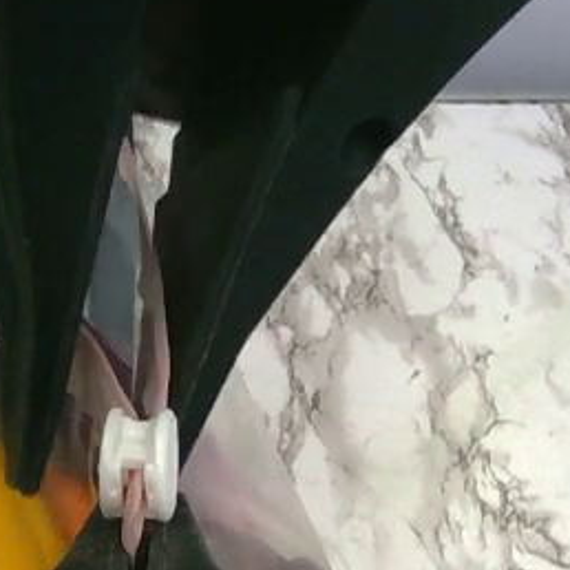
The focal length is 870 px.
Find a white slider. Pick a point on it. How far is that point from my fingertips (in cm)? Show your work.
Where the fingertips would meet: pixel (153, 513), depth ≈ 14.9 cm
White slider: pixel (138, 460), depth ≈ 12.5 cm
Forward = object depth − fingertip depth = 12.5 − 14.9 = -2.4 cm
Right of the fingertips ≈ -0.1 cm
Down from the fingertips ≈ -1.1 cm
Distance = √(forward² + right² + down²) = √((-2.4)² + (-0.1)² + (-1.1)²) = 2.6 cm
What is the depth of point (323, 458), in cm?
50.5
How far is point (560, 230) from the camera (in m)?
0.617
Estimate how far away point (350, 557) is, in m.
0.471
